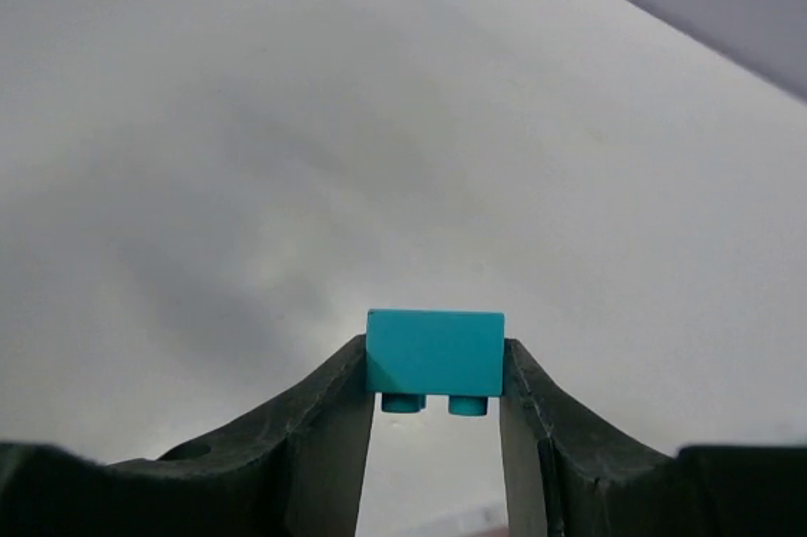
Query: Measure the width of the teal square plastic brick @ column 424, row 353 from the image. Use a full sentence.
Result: The breadth of the teal square plastic brick @ column 424, row 353 is about 1.8 cm.
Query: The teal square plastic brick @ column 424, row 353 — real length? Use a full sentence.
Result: Judging from the image, the teal square plastic brick @ column 424, row 353 is about 3.0 cm long.
